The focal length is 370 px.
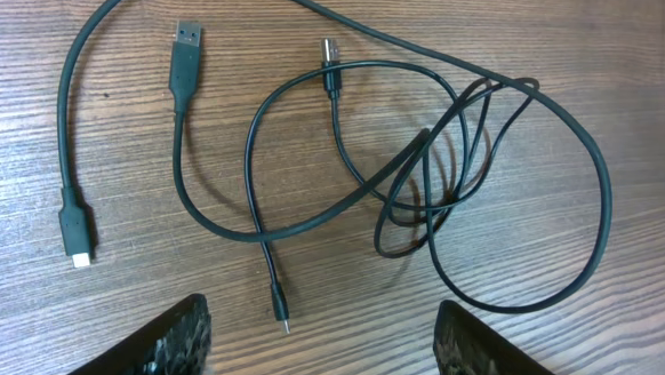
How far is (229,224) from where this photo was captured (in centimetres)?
21.4

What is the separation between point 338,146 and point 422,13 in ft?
0.370

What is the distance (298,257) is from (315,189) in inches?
1.73

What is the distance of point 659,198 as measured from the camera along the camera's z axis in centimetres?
36.3

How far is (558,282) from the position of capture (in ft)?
1.040

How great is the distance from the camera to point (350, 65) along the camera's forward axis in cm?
23.1

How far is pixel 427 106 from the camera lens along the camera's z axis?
0.260 metres

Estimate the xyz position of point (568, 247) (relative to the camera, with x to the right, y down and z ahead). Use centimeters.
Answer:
(20.3, 5.2, 31.9)

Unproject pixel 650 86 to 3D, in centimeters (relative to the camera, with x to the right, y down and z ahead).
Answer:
(30.0, -9.5, 35.0)

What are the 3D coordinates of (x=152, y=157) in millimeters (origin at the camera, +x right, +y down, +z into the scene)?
(-97, -16, 198)

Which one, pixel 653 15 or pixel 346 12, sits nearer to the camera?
pixel 346 12

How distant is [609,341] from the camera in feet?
1.135

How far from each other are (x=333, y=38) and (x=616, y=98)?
27.4 cm

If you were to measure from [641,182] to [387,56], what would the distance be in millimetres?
289

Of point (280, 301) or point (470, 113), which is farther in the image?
point (470, 113)

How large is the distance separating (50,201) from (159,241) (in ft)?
0.180

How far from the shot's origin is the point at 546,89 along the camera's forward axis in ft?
0.988

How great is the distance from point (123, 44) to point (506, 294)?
0.313 m

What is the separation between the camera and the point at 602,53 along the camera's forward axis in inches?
12.74

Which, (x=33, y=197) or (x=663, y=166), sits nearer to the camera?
(x=33, y=197)

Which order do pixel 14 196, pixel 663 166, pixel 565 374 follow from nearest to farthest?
pixel 14 196 < pixel 565 374 < pixel 663 166

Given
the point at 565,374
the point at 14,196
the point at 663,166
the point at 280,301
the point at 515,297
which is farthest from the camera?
the point at 663,166

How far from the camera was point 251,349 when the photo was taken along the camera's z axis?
223 millimetres
